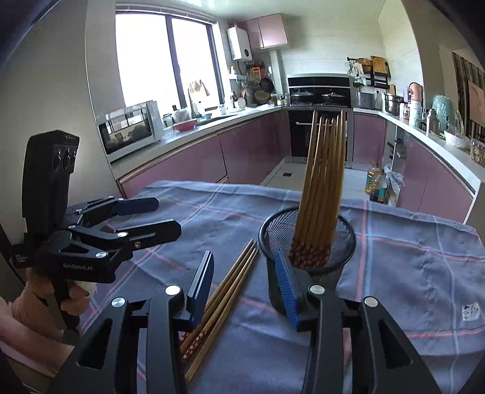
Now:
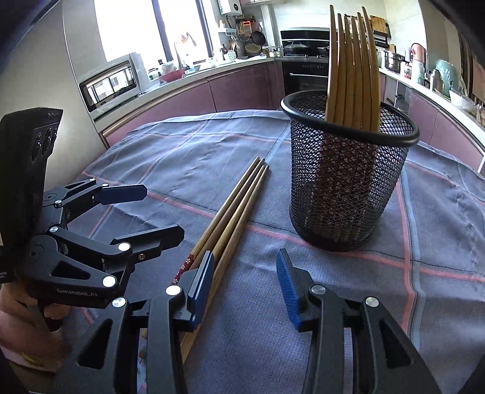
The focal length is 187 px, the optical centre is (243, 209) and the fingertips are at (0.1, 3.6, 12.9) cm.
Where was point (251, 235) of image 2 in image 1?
[240, 304]
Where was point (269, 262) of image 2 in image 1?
[251, 322]
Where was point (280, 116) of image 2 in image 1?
[275, 195]
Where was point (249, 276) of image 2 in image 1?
[237, 330]
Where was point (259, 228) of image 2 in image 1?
[246, 299]
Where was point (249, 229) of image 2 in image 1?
[239, 300]
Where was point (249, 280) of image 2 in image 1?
[236, 333]
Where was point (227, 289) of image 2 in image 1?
[221, 338]
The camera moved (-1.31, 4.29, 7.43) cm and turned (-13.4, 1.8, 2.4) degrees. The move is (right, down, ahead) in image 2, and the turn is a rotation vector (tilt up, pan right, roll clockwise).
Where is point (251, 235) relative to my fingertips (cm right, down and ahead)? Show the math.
In image 1: (240, 304)
Lens distortion: too large to triangulate
Estimated depth ≈ 15.2 cm
Right of the camera = (x - centre x) × depth / focal length = (251 - 243) × 15.2 / 187 = 0.7 cm
Down from the camera = (y - centre y) × depth / focal length = (235 - 209) × 15.2 / 187 = 2.1 cm
Offset = (right, down, depth) - fingertips = (0.7, 2.1, 15.2) - (0.1, 3.6, 12.9) = (0.6, -1.5, 2.3) cm
If I closed now, would that point be between the fingertips? no
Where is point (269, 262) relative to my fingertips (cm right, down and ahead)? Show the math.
In image 1: (251, 322)
Lens distortion: large, but it mostly cancels out here
Corrected for the turn = (251, 322) rotated by (13.4, -1.8, -2.4) degrees = (248, 268)
Disparity in x = 248 - 269 = -21 px
Pixels from centre = 248 - 243 = 5 px
Depth = (focal length × move right - pixels from centre × move ahead) / disparity = (187 × (-1.31) - 5 × 7.43) / (-21) = (-244.97 - 37.15) / (-21) = -282.12 / (-21) = 13.4 cm
Right of the camera = (x - centre x) × depth / focal length = (269 - 243) × 13.4 / 187 = 1.9 cm
Down from the camera = (y - centre y) × depth / focal length = (262 - 209) × 13.4 / 187 = 3.8 cm
Offset = (right, down, depth) - fingertips = (1.9, 3.8, 13.4) - (0.1, 3.6, 12.9) = (1.8, 0.2, 0.5) cm
If I closed now, would that point be between the fingertips? yes
